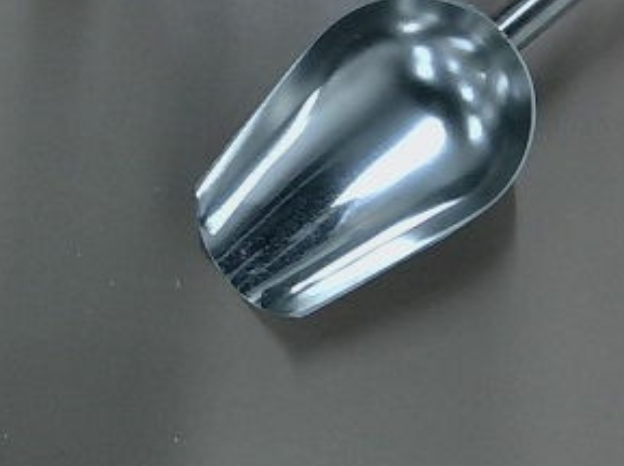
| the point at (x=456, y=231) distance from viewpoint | 42.7 centimeters. |
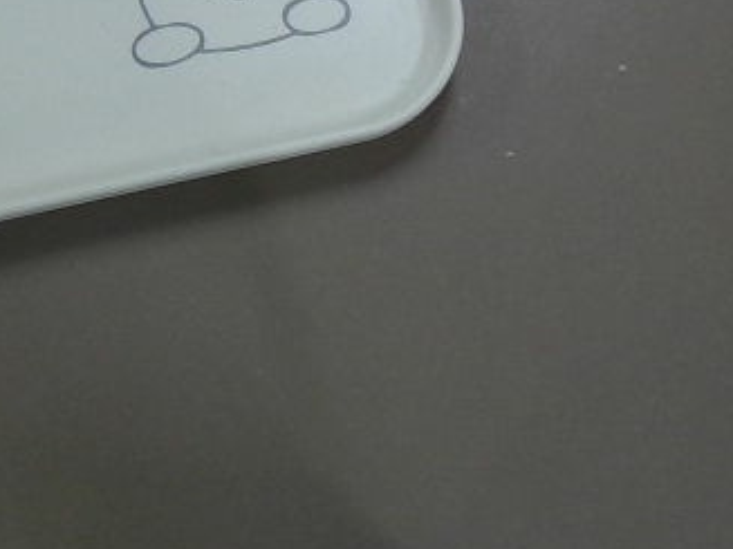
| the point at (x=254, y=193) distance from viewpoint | 27.6 centimeters. |
